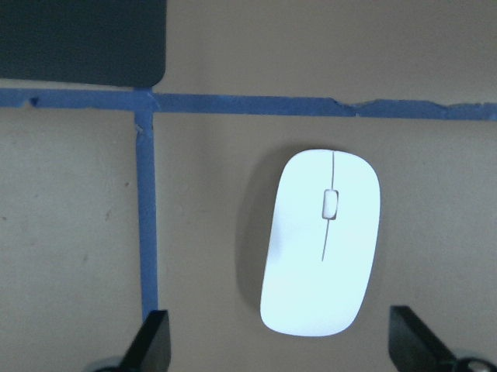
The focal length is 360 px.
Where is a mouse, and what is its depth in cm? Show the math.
Location: (323, 235)
Edge pixels: (269, 235), (374, 252)
Size in pixels = √((374 − 269)² + (252 − 235)²) = 106 px
Physical size ≈ 5.9 cm
Depth = focal length × physical size / size in pixels = 360 × 5.9 / 106 = 20.0 cm
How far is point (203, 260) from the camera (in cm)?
21.3
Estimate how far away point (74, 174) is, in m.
0.20
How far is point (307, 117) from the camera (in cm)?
19.5
